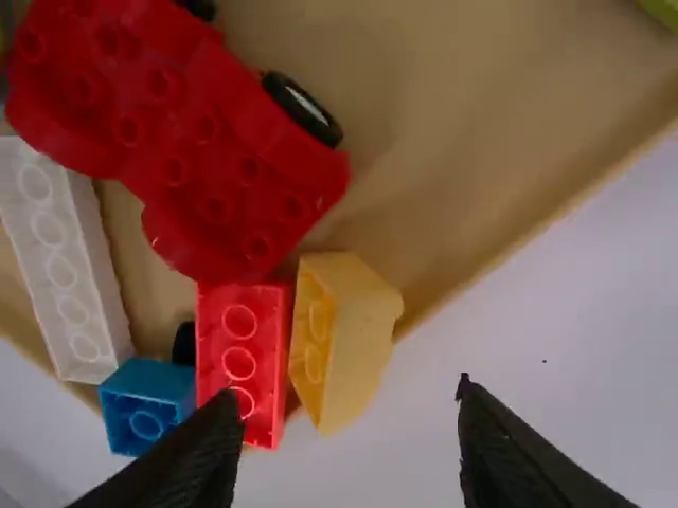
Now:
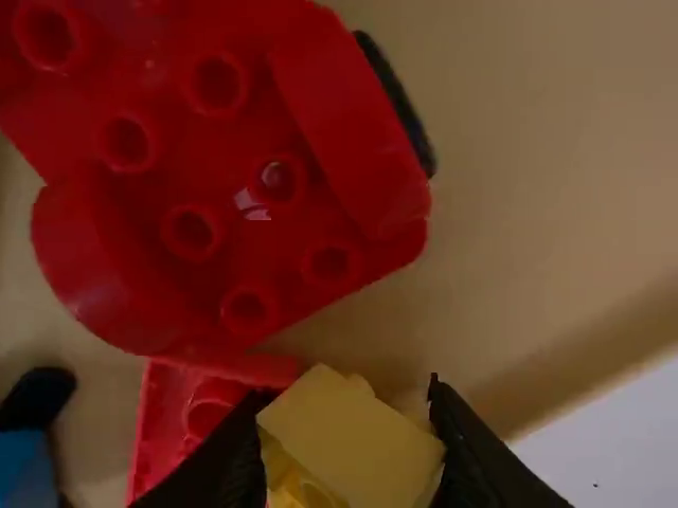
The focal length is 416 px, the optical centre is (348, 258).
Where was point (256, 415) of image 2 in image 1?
on the gripper
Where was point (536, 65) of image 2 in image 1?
[411, 37]
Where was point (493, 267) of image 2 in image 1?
[413, 184]
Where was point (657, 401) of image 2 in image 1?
[577, 281]
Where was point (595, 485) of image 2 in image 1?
[544, 359]
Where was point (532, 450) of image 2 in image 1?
[482, 330]
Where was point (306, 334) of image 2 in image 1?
[296, 247]
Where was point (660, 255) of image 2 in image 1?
[541, 159]
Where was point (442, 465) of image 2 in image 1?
on the gripper
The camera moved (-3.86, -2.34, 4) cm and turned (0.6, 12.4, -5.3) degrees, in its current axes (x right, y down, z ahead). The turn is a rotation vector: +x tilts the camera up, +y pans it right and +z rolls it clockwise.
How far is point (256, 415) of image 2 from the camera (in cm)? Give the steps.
In image 1: it moves with the camera, so can't triangulate
Depth ≈ 7.7 cm
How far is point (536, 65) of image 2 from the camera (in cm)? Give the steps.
In image 1: (411, 37)
Lens distortion: small
Without the rotation = (411, 37) rotated by (-0.6, -12.4, 5.3) degrees = (340, 48)
Parallax in x = 340 - 536 = -196 px
Pixels from centre = 340 - 348 = -8 px
Depth = (focal length * move right - pixels from centre * move ahead) / parallax = (416 * (-3.86) - (-8) * 4) / (-196) = (-1605.76 - (-32)) / (-196) = -1573.76 / (-196) = 8.0 cm
